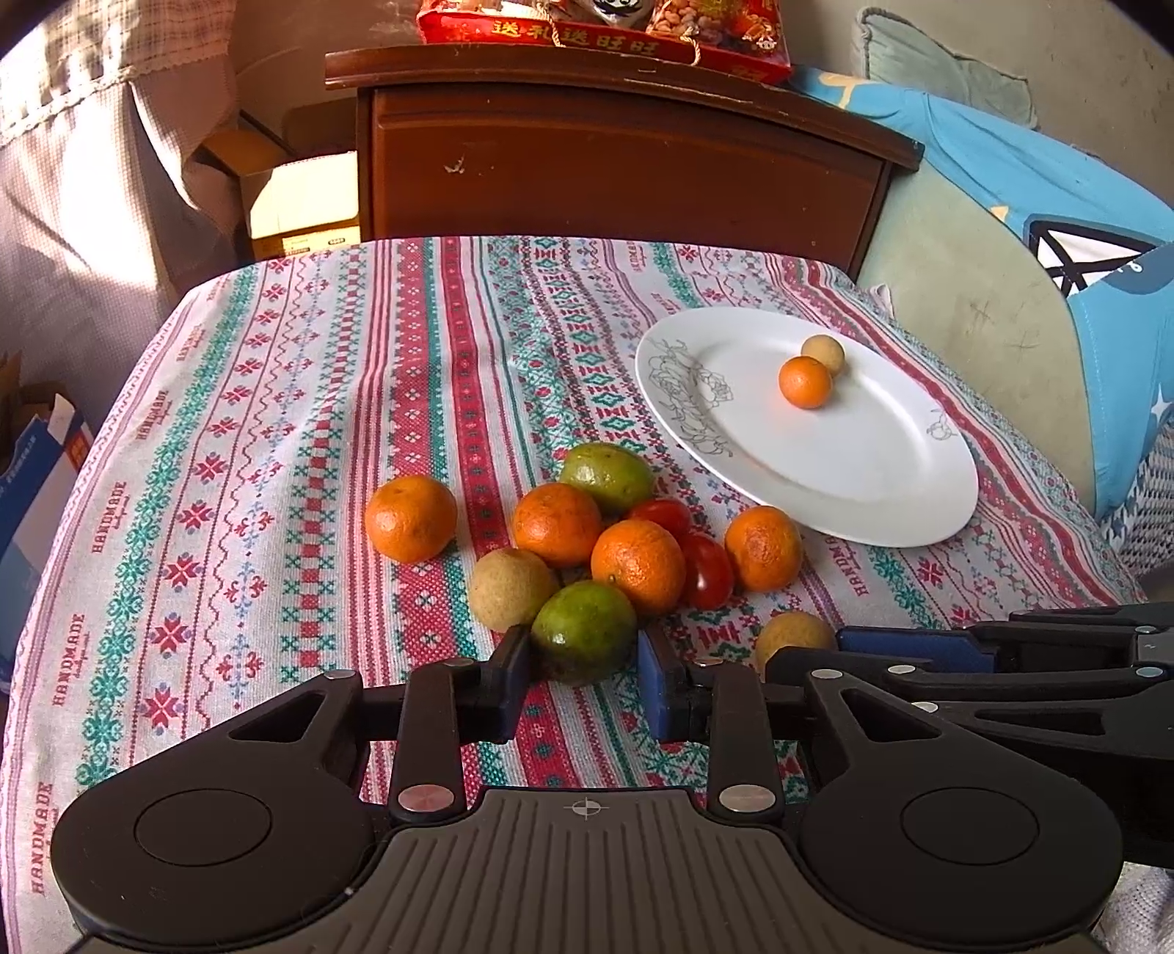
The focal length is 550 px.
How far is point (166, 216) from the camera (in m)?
0.33
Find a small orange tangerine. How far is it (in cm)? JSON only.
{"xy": [806, 382], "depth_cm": 27.3}
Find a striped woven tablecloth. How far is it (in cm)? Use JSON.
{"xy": [243, 456], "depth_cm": 21.2}
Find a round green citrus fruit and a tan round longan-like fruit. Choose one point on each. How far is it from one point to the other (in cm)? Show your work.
Round green citrus fruit: pixel (584, 630), depth ≈ 15.2 cm
Tan round longan-like fruit: pixel (512, 589), depth ≈ 16.3 cm
Offset in the image plane ≈ 2.4 cm
Depth offset = 16.3 - 15.2 = 1.1 cm
Total distance = √(offset in the image plane² + depth offset²) = √(2.4² + 1.1²) = 2.6 cm
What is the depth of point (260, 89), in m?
0.49
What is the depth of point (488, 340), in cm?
29.0
